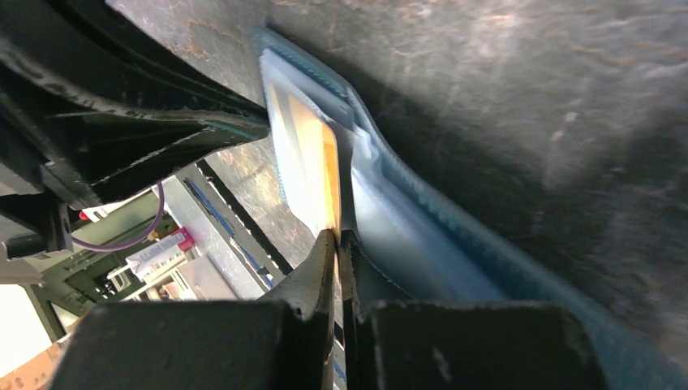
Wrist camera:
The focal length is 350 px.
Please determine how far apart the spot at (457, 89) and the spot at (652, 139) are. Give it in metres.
approx. 0.04 m

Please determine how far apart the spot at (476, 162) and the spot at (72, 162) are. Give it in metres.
approx. 0.12 m

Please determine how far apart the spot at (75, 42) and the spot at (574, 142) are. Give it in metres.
approx. 0.12 m

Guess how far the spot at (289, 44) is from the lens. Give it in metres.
approx. 0.13 m

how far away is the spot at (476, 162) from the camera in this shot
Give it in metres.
approx. 0.09 m

